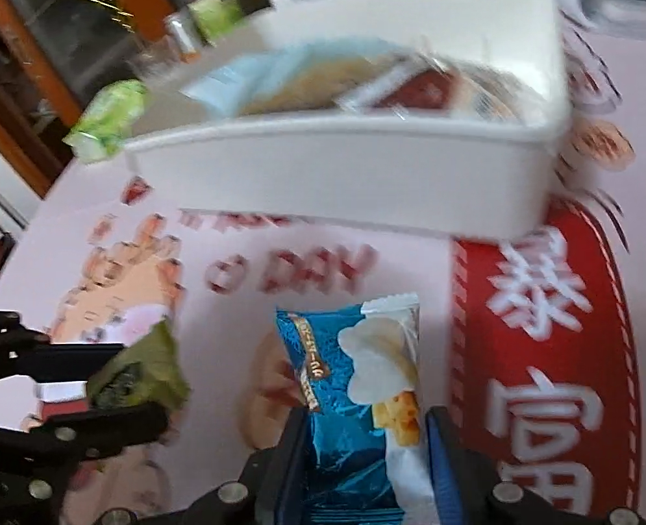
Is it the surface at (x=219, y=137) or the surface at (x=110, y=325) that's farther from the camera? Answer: surface at (x=110, y=325)
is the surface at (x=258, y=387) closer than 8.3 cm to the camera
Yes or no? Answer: no
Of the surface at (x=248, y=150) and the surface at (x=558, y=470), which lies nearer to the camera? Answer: surface at (x=558, y=470)
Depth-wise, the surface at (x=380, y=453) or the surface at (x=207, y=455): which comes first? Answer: surface at (x=380, y=453)
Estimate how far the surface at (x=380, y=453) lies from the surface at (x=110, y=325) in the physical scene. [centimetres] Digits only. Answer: 26.4
